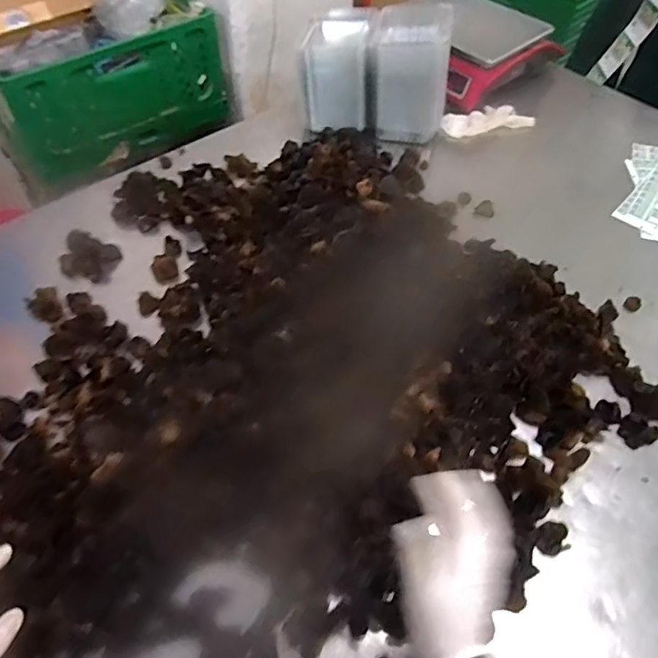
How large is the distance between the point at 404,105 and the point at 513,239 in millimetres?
332

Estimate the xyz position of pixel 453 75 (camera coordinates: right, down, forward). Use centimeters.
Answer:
(24.2, -49.3, 108.6)

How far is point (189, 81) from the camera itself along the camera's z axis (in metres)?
1.539

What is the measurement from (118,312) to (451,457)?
507 mm

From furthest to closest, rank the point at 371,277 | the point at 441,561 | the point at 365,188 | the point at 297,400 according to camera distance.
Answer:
the point at 365,188
the point at 371,277
the point at 297,400
the point at 441,561

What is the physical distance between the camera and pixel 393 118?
104.3cm

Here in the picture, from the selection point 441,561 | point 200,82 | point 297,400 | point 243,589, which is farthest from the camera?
point 200,82

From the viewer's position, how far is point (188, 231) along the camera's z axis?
35.91 inches

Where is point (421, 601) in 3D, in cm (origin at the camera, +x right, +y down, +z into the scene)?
(7.5, 22.3, 43.5)

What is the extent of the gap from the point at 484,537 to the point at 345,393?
210 mm

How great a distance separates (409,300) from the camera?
29.19 inches

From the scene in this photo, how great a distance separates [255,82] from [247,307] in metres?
1.199

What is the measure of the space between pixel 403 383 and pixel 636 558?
31.8 cm

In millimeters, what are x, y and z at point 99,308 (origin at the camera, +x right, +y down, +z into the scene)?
(-328, -29, 772)

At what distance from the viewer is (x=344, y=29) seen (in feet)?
3.542

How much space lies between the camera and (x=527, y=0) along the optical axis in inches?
77.92

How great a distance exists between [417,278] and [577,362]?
9.23 inches

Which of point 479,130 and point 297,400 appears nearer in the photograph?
point 297,400

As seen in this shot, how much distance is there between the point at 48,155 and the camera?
1.384m

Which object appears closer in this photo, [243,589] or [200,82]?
[243,589]

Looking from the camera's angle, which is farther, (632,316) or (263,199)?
(263,199)

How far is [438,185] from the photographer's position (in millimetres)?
1083

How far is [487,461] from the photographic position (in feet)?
2.111
